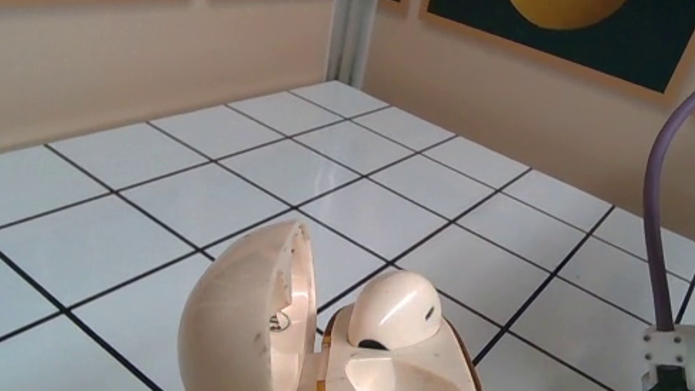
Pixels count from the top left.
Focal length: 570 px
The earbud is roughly 1.4cm across.
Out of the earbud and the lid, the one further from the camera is the earbud.
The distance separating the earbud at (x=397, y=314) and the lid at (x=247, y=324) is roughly 2.8cm.
